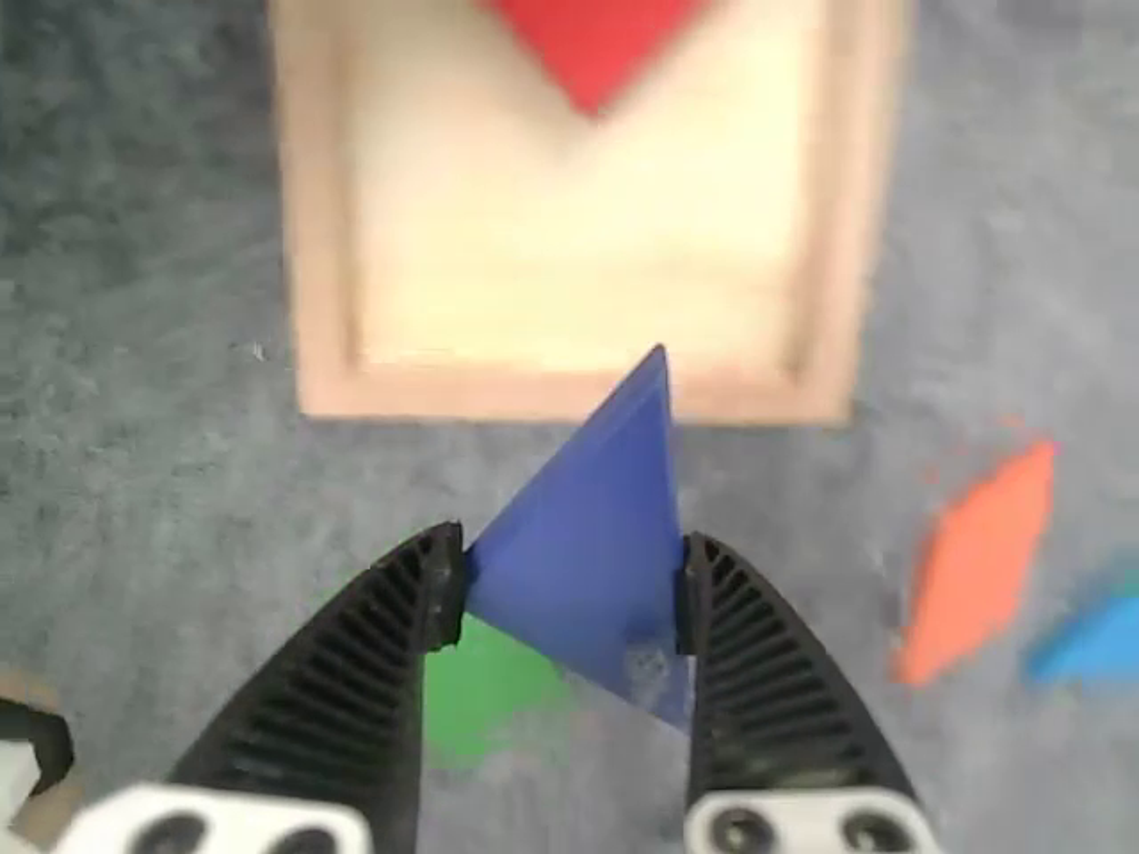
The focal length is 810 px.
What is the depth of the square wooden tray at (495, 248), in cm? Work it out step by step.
Physical span ≈ 12.5 cm
Edge pixels: (285, 211), (878, 211)
Span in the image = 878 - 285 = 593 px
Depth = focal length · physical span / span in the image = 810 · 12.5 / 593 = 17.1 cm
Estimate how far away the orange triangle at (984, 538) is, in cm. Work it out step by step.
Physical span ≈ 6.6 cm
Edge pixels: (939, 671), (1013, 458)
Span in the image = √((1013 - 939)² + (671 - 458)²) = 225 px
Depth = focal length · physical span / span in the image = 810 · 6.6 / 225 = 23.8 cm
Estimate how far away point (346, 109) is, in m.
0.154
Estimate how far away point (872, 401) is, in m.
0.204
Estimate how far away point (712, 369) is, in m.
0.188
